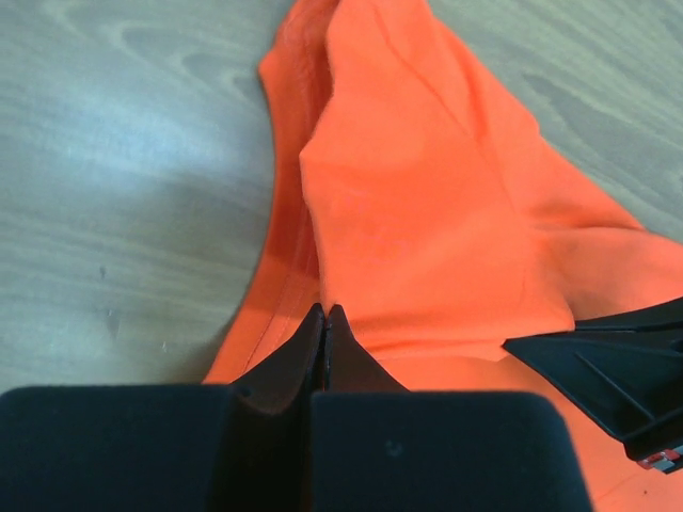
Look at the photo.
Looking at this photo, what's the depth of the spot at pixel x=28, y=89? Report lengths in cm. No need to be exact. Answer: Looks like 17cm.
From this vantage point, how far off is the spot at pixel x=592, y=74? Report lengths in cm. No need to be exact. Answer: I'd estimate 29cm.
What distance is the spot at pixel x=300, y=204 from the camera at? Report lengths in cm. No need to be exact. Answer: That's 22cm.
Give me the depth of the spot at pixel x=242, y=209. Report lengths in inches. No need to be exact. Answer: About 8in from the camera.
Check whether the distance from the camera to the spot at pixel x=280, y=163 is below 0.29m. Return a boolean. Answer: True
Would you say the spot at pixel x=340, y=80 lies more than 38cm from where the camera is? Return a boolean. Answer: False
